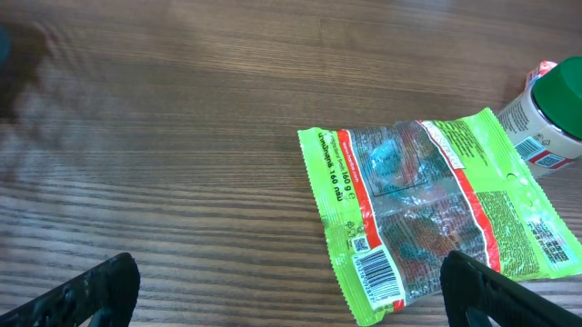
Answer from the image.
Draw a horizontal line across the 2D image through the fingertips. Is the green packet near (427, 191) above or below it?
above

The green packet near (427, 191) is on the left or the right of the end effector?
right

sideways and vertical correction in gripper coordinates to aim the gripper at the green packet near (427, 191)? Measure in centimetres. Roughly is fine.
right: 10cm, down: 4cm

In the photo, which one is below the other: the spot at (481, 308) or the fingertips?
the spot at (481, 308)

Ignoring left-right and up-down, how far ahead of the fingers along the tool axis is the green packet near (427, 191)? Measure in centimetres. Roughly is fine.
11cm

